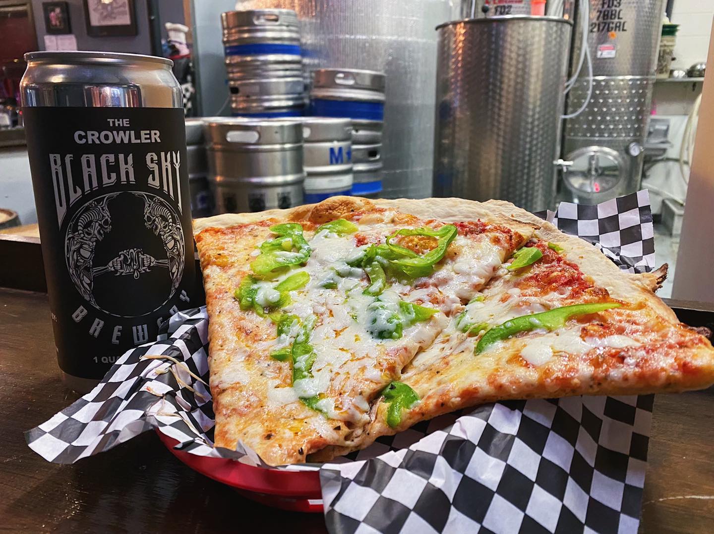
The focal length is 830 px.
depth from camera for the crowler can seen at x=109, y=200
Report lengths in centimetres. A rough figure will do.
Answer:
about 49 cm
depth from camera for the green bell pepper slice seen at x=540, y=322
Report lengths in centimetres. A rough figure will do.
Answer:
about 47 cm
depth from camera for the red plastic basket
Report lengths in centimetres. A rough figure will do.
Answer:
about 40 cm
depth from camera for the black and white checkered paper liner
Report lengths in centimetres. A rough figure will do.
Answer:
about 40 cm
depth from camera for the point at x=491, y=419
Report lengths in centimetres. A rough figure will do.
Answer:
about 42 cm
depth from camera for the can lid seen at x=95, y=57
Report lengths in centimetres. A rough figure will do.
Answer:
about 47 cm
